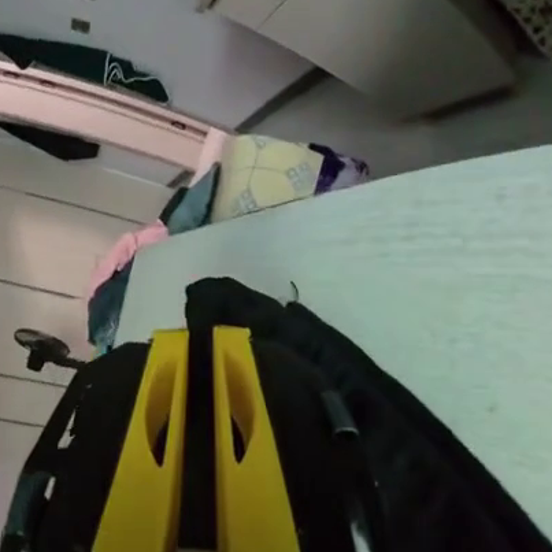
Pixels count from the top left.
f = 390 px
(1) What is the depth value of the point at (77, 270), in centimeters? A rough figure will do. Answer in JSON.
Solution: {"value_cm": 311}
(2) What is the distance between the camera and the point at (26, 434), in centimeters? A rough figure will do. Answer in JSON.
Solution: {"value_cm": 278}
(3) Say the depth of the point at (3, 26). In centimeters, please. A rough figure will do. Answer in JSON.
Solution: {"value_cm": 145}
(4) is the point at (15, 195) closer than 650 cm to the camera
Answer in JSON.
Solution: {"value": true}
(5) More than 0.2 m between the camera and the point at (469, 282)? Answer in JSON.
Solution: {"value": false}
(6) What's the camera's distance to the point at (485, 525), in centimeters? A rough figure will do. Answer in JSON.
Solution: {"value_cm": 10}
